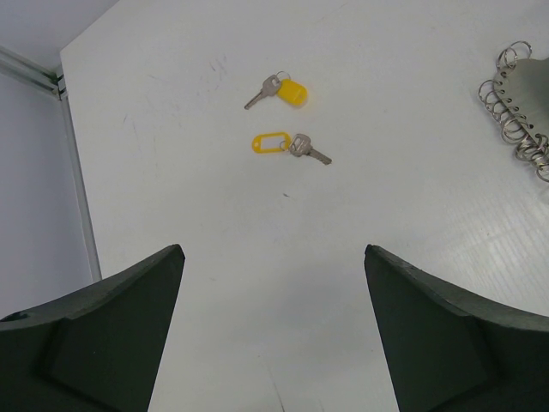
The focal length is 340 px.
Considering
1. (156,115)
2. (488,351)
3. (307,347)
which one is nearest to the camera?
(488,351)

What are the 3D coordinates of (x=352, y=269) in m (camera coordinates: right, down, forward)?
(0.076, 0.057, 0.333)

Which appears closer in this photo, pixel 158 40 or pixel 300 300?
pixel 300 300

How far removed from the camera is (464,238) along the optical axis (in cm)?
29.7

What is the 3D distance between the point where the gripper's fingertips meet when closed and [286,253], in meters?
0.216

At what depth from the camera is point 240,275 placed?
38.2cm

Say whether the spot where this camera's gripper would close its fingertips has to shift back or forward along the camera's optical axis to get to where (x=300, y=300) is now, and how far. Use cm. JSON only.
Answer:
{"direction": "forward", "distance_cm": 20.0}

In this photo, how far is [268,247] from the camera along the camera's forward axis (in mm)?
372

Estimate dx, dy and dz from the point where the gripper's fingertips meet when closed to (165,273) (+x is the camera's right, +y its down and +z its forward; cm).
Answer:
(-4.0, 0.6, -2.3)

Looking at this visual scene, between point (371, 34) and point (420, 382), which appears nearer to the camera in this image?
point (420, 382)

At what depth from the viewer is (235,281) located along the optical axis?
1.258 ft

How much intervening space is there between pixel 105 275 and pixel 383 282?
0.448 m

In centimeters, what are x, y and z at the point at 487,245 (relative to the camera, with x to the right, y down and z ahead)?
(18.3, 3.0, 28.9)

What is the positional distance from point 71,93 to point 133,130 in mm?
175

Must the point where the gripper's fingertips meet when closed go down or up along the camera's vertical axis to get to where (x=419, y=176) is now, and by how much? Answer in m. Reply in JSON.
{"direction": "up", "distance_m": 0.050}

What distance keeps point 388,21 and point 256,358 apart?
1.261 ft

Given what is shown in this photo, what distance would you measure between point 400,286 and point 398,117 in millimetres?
270

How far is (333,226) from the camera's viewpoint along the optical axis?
34.7 cm

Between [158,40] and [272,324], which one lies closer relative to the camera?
[272,324]

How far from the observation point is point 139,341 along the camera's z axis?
102 millimetres

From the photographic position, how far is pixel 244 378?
1.190 feet

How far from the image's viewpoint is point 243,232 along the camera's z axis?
38.9cm

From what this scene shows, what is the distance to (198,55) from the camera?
45.4 cm

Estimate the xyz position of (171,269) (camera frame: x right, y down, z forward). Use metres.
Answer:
(-0.041, 0.023, 0.132)

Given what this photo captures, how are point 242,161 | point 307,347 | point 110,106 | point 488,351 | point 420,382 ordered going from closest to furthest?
1. point 488,351
2. point 420,382
3. point 307,347
4. point 242,161
5. point 110,106

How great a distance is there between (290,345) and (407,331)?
0.268m

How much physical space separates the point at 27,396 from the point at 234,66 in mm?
425
